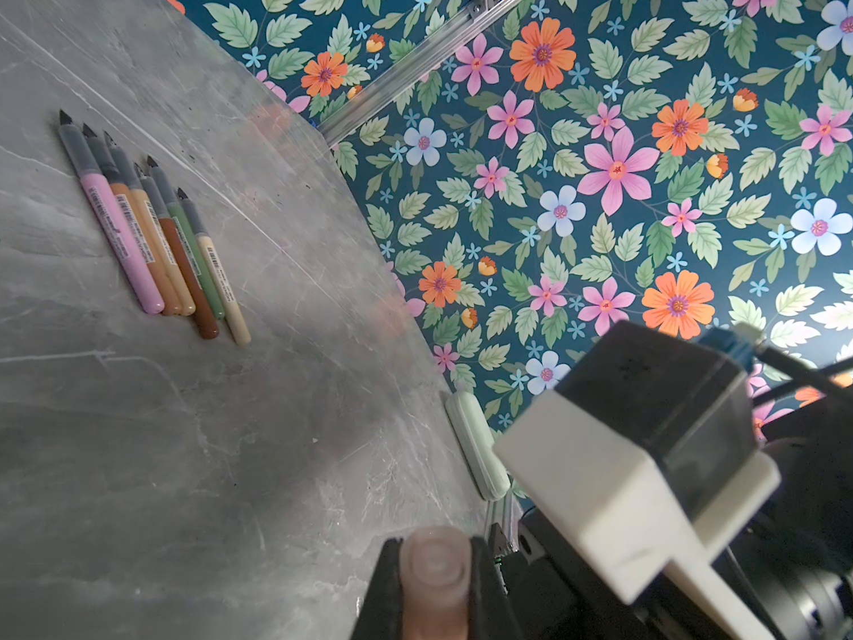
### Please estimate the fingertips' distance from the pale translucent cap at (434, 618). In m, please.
0.026 meters.

